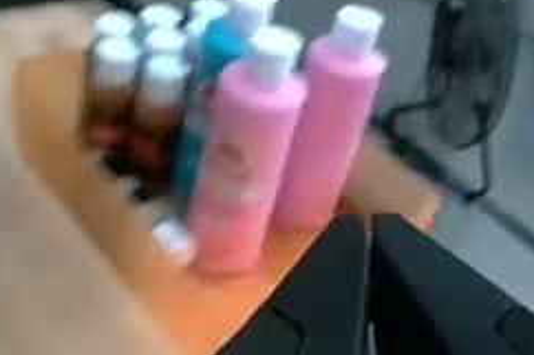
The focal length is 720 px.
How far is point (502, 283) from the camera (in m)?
1.78
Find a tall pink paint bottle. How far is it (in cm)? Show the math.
Position in the image: (261, 91)
Edges: (206, 139), (282, 160)
Size in the image = √((282 - 206)² + (160 - 139)²) = 79 px
Actual size ≈ 4.5 cm
Depth = focal length · actual size / size in the image = 720 · 4.5 / 79 = 41.0 cm
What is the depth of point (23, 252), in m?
0.44
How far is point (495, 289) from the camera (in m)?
0.08
